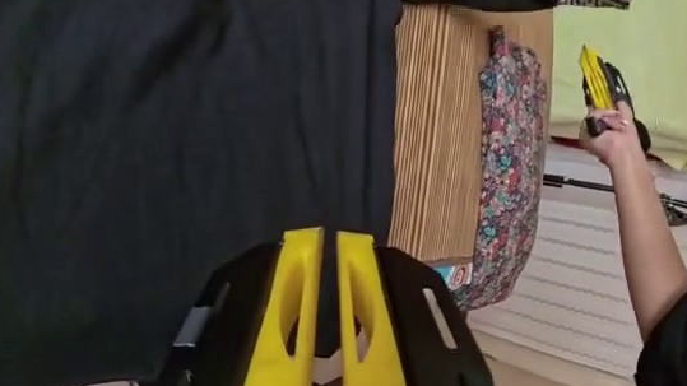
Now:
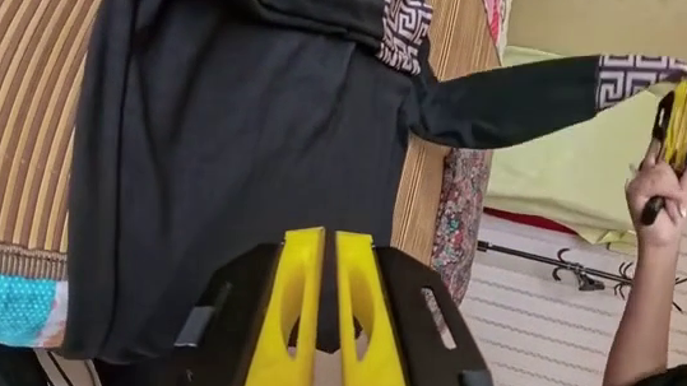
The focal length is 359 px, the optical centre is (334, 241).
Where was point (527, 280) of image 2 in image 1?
[608, 216]
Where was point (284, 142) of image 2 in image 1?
[91, 87]
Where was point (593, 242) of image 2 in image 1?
[678, 169]
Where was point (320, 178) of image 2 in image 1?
[198, 128]
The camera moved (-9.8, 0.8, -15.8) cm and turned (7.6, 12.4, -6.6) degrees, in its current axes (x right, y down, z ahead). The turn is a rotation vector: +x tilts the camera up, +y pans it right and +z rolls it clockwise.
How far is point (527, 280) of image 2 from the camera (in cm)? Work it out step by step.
Same point in image 1: (608, 216)
Lens distortion: too large to triangulate
Estimated depth ≈ 210.3 cm
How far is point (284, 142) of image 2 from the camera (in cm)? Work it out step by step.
Same point in image 1: (91, 87)
Lens distortion: too large to triangulate
Estimated depth ≈ 28.1 cm
